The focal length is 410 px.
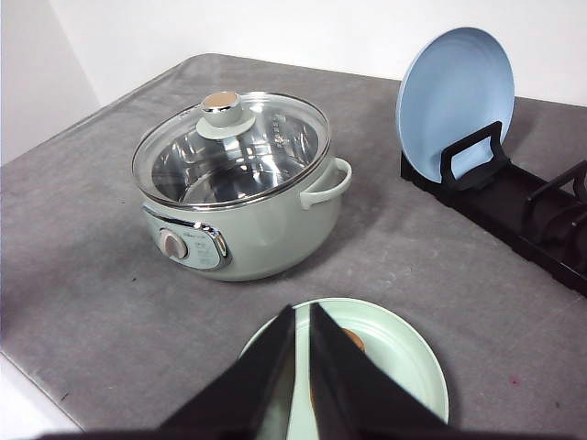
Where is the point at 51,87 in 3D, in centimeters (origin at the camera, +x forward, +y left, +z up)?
(145.9, 87.4, 46.0)

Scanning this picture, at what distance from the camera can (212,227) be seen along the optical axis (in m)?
0.43

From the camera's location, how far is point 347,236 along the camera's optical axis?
21.74 inches

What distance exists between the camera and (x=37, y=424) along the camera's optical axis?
0.42 m

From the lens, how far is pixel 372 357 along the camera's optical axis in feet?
1.36

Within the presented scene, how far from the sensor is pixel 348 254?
20.81 inches

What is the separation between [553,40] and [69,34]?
1.48 m

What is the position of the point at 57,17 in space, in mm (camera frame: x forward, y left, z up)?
(1400, 824, 678)

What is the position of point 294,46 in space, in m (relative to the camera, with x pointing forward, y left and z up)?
(0.956, 0.015, 0.396)

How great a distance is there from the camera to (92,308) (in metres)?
0.52

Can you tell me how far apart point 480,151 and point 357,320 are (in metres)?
0.32

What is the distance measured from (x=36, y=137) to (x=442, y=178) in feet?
4.82

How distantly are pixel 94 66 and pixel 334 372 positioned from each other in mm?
1676

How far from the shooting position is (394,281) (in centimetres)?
48.8

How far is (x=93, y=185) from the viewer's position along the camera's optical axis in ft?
2.37

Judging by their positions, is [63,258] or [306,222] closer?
[306,222]

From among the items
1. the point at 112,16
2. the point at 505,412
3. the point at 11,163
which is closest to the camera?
the point at 505,412

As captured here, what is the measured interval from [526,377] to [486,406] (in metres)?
0.05

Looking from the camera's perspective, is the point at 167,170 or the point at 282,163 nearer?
the point at 167,170

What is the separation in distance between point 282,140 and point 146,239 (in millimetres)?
244

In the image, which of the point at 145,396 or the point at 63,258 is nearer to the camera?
the point at 145,396

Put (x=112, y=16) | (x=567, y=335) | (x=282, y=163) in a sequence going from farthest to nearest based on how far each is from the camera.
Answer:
1. (x=112, y=16)
2. (x=282, y=163)
3. (x=567, y=335)

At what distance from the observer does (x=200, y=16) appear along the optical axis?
1.06 m
